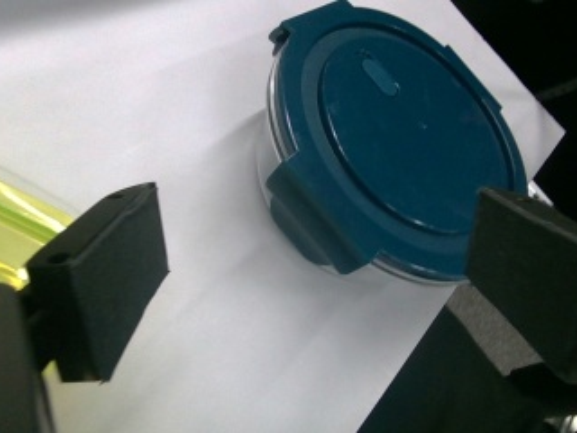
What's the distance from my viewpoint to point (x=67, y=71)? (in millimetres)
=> Depth: 197 millimetres.
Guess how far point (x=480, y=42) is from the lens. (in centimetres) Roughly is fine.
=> Around 41 centimetres.
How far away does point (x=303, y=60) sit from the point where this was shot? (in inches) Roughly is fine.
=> It's roughly 7 inches from the lens.
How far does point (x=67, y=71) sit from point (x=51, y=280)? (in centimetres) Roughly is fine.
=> I get 17 centimetres.
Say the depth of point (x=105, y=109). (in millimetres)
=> Close to 198 millimetres.
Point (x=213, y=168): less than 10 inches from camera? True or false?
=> true
